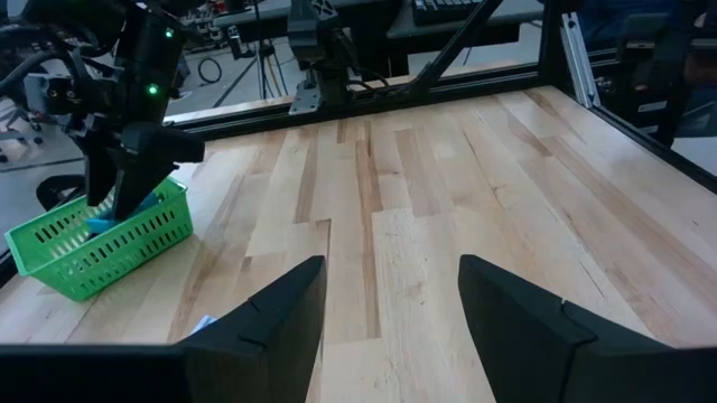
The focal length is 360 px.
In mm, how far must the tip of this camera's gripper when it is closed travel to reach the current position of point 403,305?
181

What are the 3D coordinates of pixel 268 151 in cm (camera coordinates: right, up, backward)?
(-14.2, 8.0, -55.0)

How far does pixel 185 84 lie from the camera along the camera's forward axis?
4355 millimetres

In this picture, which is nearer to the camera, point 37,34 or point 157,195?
point 37,34

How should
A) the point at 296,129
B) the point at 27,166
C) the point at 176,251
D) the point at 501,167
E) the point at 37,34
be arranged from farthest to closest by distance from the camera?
the point at 27,166 > the point at 296,129 > the point at 501,167 > the point at 176,251 > the point at 37,34

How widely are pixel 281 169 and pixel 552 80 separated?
0.45 m

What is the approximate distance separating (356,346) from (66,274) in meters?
0.27

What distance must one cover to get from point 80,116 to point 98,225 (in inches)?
4.21

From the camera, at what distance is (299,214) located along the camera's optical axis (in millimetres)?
403

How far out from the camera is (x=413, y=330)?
260 mm

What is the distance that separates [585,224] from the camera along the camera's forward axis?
32.0 centimetres

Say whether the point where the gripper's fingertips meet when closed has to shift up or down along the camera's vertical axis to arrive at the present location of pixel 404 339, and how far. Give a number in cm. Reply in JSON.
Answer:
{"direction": "down", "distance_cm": 7.6}

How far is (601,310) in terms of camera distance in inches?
9.82

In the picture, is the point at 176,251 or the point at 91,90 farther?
the point at 176,251

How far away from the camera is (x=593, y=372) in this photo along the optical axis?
5.4cm

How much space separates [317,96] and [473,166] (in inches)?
13.18

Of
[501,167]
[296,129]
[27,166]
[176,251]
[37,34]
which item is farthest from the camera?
[27,166]

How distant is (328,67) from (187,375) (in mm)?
603

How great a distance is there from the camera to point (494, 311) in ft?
0.27

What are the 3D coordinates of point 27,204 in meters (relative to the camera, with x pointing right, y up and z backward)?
(-2.363, 0.003, -2.537)

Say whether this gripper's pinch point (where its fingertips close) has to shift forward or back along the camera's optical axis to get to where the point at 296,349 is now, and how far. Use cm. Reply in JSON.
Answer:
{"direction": "back", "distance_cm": 3.6}

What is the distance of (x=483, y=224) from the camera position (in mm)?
341

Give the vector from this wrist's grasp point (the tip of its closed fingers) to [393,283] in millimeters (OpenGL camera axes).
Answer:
(16, -46, -190)

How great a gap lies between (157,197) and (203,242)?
7.7 cm

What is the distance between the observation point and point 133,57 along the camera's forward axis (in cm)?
33.1

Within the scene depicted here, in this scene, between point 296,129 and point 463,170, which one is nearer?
point 463,170

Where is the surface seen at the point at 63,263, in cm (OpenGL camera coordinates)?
(-26.6, -5.3, -31.9)
